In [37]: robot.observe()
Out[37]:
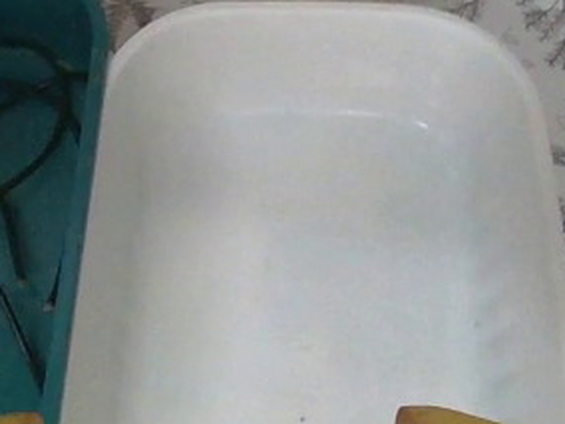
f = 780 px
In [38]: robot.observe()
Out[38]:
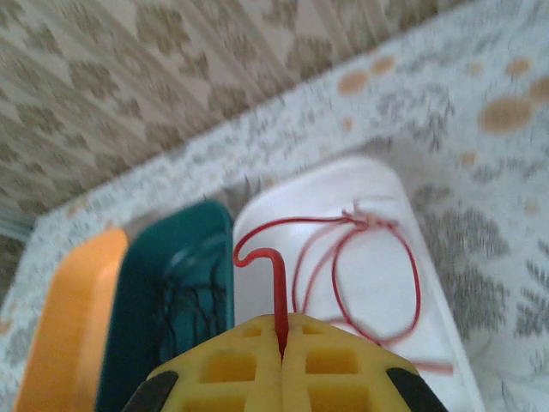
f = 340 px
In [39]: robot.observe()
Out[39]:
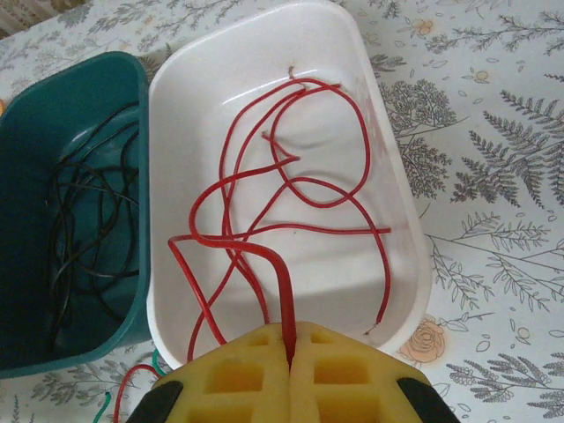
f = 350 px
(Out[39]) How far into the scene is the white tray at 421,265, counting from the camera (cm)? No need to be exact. 16 centimetres.
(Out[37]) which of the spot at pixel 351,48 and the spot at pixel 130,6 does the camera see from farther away The spot at pixel 130,6.
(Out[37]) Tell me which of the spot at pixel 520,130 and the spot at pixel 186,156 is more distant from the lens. The spot at pixel 186,156.
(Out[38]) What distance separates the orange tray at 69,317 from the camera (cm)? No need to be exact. 47 centimetres.
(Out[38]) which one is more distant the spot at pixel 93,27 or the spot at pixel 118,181 The spot at pixel 118,181.
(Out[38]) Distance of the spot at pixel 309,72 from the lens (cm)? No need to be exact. 48 centimetres.
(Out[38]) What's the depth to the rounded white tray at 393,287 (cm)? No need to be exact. 28 centimetres.
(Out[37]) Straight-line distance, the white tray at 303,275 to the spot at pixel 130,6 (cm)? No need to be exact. 16 centimetres.
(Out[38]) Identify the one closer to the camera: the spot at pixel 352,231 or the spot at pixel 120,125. The spot at pixel 352,231.
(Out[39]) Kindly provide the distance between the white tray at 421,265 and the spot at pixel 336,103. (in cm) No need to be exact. 16 centimetres.
